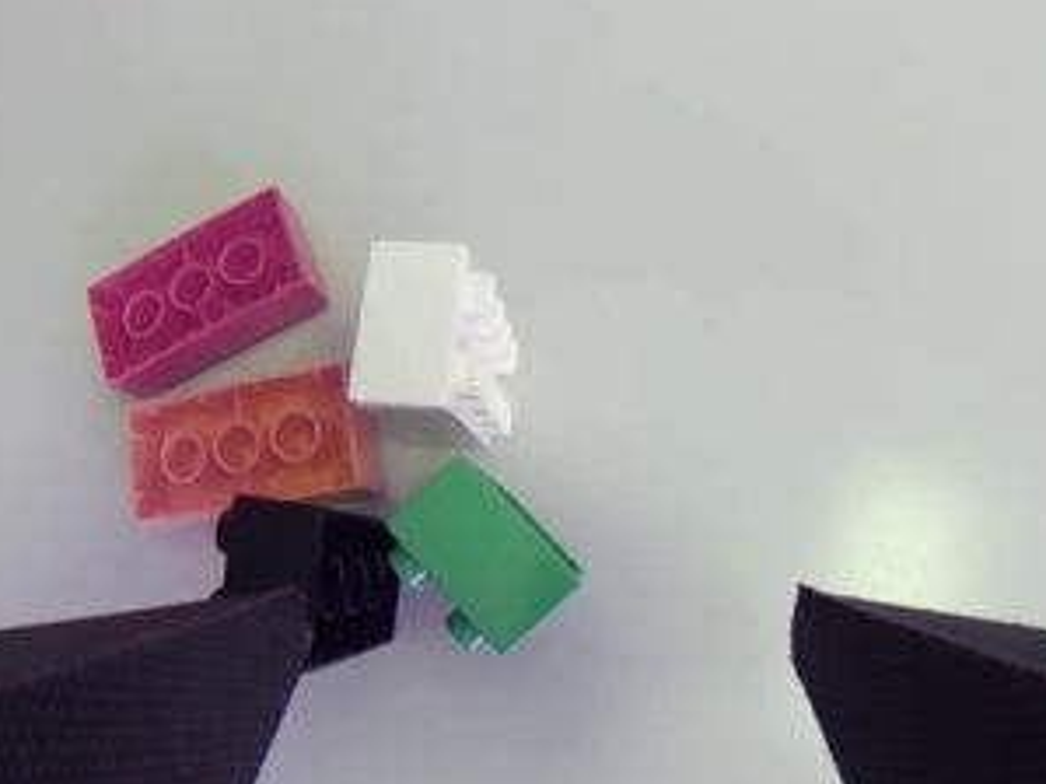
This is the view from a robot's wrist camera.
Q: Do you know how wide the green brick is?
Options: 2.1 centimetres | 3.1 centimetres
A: 2.1 centimetres
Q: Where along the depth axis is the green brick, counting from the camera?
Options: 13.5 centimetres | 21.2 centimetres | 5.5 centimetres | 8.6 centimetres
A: 13.5 centimetres
